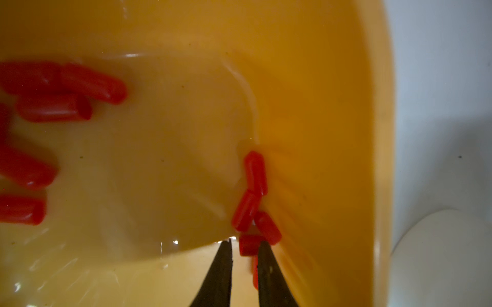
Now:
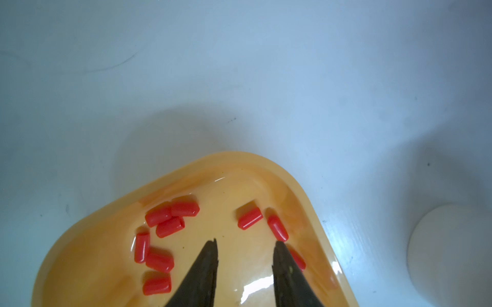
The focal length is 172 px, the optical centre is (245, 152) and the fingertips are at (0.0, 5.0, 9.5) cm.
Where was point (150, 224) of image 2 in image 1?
[8, 87]
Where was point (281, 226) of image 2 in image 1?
[262, 171]
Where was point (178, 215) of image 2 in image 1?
[76, 90]
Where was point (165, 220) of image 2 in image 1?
[43, 89]
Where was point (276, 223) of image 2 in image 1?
[256, 163]
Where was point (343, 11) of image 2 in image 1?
out of view
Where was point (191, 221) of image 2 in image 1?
[106, 115]
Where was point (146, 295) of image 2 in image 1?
out of view
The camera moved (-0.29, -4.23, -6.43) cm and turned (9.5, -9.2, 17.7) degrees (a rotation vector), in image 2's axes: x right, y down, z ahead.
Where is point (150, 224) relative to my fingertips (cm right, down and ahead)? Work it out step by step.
In image 1: (8, 87)
Lens distortion: small
With the camera's turn undone = (8, 87) rotated by (-9.5, 9.2, -17.7) degrees = (73, 182)
Shift in x = 73 - 150 = -77 px
Pixels from centre = 73 - 245 = -172 px
Depth = (focal length · move right - pixels from centre · move ahead) / shift = (172 · (-0.29) - (-172) · (-6.43)) / (-77) = (-49.88 - 1105.96) / (-77) = -1155.84 / (-77) = 15.0 cm
Right of the camera ≈ -8.3 cm
Down from the camera ≈ 5.9 cm
Offset = (right, down, depth) - fingertips = (-8.3, 5.9, 15.0) - (0.0, 5.0, 9.5) = (-8.3, 0.9, 5.5) cm
Between the fingers? no
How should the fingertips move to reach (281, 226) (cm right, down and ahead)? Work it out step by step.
In image 1: (262, 171)
Lens distortion: small, but non-square pixels can throw off triangulation
Depth ≈ 15.8 cm
Right of the camera ≈ 3.3 cm
Down from the camera ≈ 6.3 cm
Offset = (right, down, depth) - fingertips = (3.3, 6.3, 15.8) - (0.0, 5.0, 9.5) = (3.3, 1.3, 6.3) cm
Between the fingers? no
